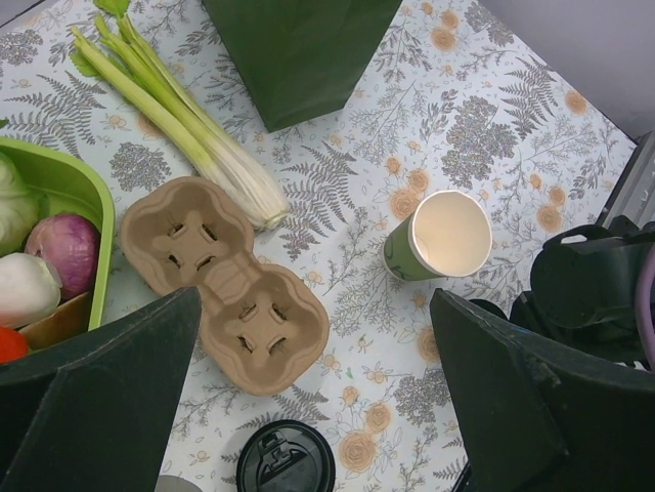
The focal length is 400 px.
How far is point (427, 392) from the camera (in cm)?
45.9
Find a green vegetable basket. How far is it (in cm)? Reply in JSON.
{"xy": [74, 189], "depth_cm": 38.1}
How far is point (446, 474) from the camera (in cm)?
44.1
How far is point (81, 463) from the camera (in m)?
0.078
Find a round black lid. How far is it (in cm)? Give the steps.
Position in the image: (285, 456)
Opposite edges: (239, 456), (333, 456)
Span in the image = 333 - 239 = 94 px
True span ≈ 9.0 cm
Depth = focal length · true span / span in the image = 400 · 9.0 / 94 = 38.3 cm
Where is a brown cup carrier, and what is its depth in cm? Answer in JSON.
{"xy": [185, 236], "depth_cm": 40.3}
